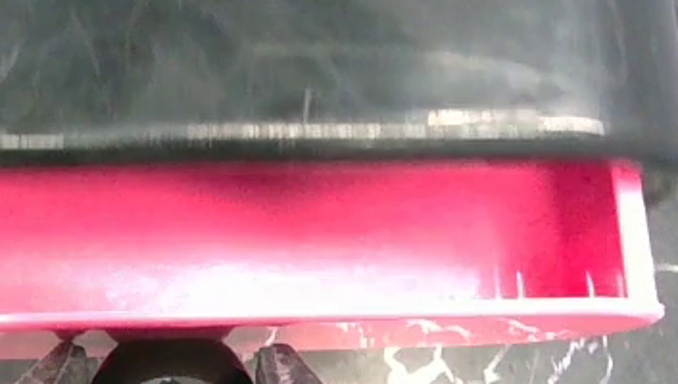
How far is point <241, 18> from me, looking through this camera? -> 13.2 cm
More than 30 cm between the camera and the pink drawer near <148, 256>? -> No
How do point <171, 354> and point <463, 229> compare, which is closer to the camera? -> Point <171, 354>
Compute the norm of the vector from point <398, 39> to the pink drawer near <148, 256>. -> 5.9 cm
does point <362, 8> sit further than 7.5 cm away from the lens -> Yes
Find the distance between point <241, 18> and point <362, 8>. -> 1.9 cm
